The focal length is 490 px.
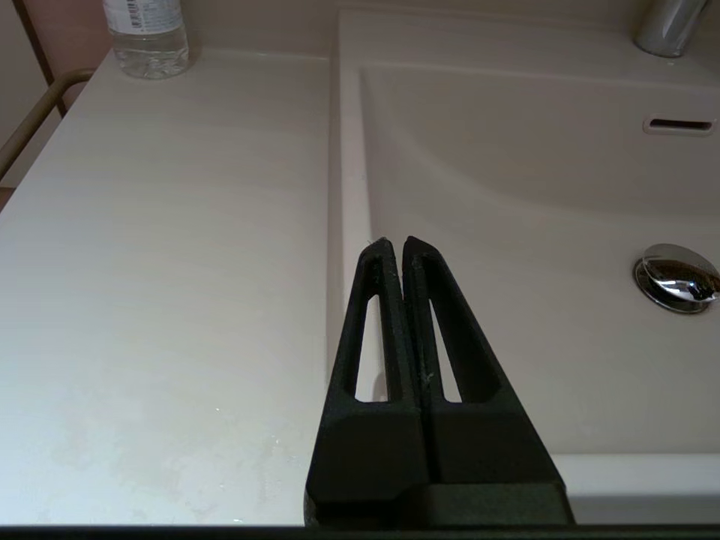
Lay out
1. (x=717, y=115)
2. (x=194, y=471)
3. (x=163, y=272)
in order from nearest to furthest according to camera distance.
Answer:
(x=194, y=471)
(x=163, y=272)
(x=717, y=115)

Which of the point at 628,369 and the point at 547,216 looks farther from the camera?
the point at 547,216

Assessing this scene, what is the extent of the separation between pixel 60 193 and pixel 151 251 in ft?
0.33

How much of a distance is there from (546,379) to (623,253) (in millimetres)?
191

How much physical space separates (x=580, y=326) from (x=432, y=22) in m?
0.33

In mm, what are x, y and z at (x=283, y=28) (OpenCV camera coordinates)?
(-83, -259, 524)

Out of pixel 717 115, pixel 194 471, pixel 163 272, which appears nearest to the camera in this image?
pixel 194 471

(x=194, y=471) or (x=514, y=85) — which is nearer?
(x=194, y=471)

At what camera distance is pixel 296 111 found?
47.9 centimetres

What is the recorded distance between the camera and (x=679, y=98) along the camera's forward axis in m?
0.45

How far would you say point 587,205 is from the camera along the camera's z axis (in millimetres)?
504

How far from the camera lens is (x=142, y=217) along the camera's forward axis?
0.37 m

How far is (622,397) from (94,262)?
397 millimetres

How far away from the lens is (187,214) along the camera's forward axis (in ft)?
1.23

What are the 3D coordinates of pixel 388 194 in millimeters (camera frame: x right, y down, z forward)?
(25, -65, 427)

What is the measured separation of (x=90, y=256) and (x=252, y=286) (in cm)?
11.8

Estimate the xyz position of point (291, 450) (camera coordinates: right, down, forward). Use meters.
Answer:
(-0.038, 0.100, 0.267)

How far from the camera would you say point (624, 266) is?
0.47 metres

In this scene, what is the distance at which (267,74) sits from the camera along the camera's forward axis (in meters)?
0.52

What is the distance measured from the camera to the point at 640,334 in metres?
0.41

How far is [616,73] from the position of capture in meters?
0.45

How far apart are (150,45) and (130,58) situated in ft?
0.09
